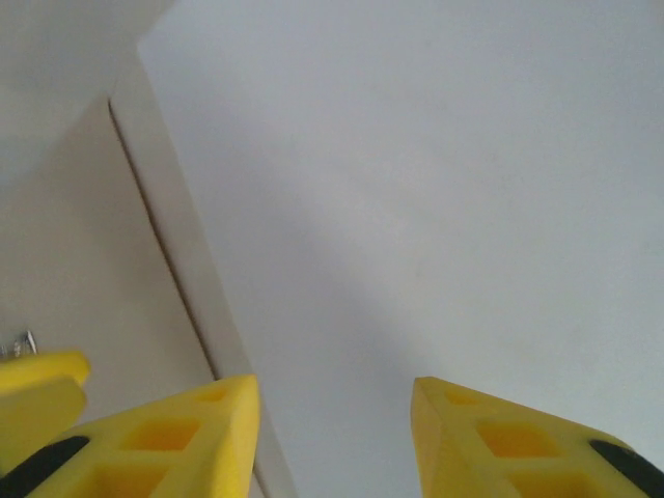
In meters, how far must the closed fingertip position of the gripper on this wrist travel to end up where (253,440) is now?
0.02

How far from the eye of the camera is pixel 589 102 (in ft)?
0.43

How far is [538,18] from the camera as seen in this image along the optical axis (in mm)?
136

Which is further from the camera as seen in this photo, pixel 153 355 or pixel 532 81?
pixel 153 355

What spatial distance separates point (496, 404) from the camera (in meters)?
0.08

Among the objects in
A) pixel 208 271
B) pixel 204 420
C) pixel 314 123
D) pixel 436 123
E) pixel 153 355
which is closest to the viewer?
pixel 204 420

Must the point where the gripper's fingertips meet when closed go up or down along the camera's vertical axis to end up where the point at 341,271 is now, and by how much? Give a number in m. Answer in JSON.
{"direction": "up", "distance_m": 0.023}

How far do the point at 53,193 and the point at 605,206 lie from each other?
0.34m

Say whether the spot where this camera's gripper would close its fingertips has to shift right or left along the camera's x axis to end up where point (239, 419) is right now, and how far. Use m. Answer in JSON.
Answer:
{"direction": "left", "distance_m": 0.019}

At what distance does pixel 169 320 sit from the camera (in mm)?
256

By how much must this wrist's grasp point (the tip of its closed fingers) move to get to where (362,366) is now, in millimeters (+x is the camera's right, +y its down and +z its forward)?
(14, 22, 97)

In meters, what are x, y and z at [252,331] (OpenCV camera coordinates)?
(-0.042, 0.045, 0.223)

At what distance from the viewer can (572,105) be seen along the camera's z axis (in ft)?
0.44

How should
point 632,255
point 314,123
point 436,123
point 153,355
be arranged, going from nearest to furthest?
1. point 632,255
2. point 436,123
3. point 314,123
4. point 153,355

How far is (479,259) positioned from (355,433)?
10.6 centimetres

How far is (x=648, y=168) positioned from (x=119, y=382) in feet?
1.08

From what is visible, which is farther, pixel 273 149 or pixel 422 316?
pixel 273 149

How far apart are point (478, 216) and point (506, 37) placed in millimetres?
63

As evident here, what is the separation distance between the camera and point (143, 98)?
0.776 feet

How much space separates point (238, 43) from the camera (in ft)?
0.65

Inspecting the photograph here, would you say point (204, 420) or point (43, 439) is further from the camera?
point (43, 439)

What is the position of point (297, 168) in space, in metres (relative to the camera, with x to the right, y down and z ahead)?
(-0.015, -0.038, 0.192)

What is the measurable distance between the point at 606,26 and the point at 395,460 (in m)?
0.19

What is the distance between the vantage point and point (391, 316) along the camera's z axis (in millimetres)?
180

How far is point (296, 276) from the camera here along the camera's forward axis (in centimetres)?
20.2

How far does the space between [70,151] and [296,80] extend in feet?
0.63

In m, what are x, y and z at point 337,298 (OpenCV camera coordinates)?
(0.004, 0.023, 0.192)
